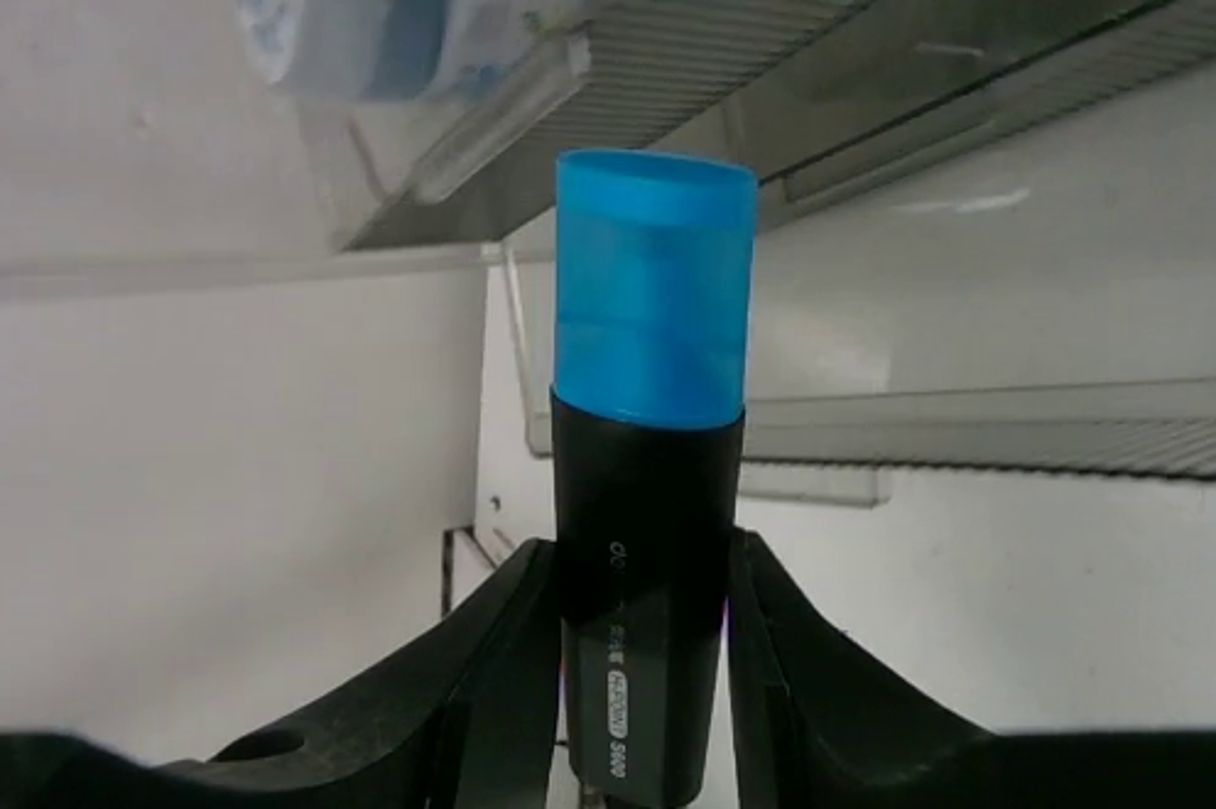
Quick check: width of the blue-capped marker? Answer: Probably around 2.5 cm.
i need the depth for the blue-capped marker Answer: Maybe 11.5 cm.
